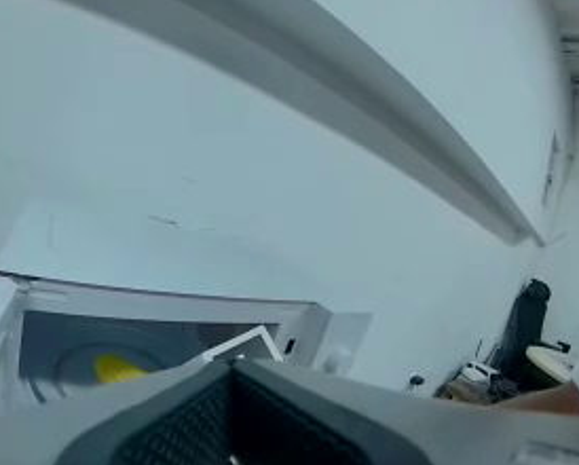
Prompt: Tell me how far into the scene pixel x=421, y=117 sits, measured from the camera. Measure in cm.
Response: 100 cm

Prompt: camera to pixel x=337, y=155 distance pls
Measure in cm.
Response: 91 cm

Prompt: farther from camera: pixel x=451, y=339 than the corn at x=104, y=364? Write 1 for yes and 0 for no.
Response: 1

Prompt: I want to know how far pixel x=468, y=328 is from the camera. Measure in cm.
Response: 213 cm

Prompt: Let me know the depth of pixel x=62, y=341. Measure in cm.
Response: 41 cm

Prompt: What's the depth to pixel x=96, y=229? Measure in cm.
Response: 37 cm

Prompt: Could you estimate how far pixel x=495, y=17 is from the camera? Measure in cm.
Response: 114 cm

